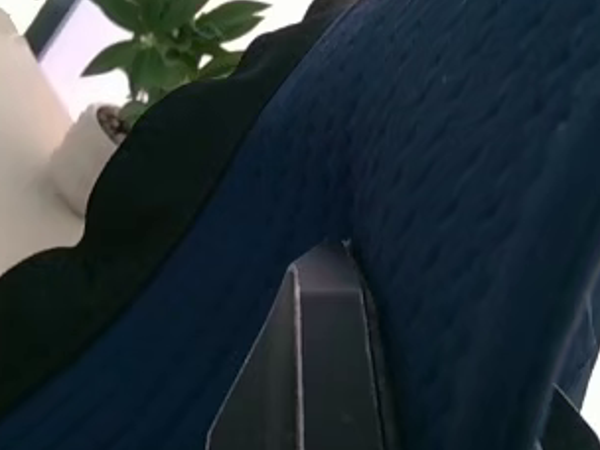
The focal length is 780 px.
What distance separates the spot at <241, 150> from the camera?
14.1 cm

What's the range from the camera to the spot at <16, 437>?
12.9 cm

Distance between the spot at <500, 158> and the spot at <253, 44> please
10.8 cm

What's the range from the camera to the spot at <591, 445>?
6.7 cm

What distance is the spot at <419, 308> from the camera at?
7.3 cm

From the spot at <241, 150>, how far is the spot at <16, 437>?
6.3 cm

